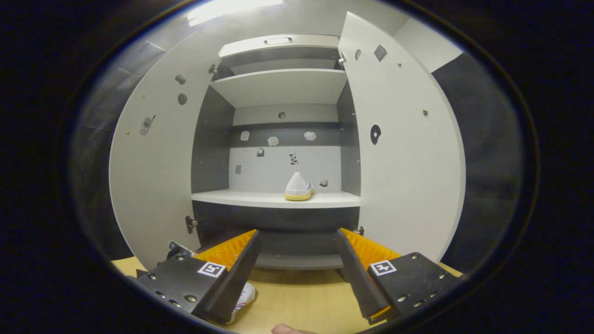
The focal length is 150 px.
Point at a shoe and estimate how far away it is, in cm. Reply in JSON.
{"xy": [300, 189], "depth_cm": 36.5}
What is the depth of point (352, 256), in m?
0.087
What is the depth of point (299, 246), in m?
0.423
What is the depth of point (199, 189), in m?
0.422
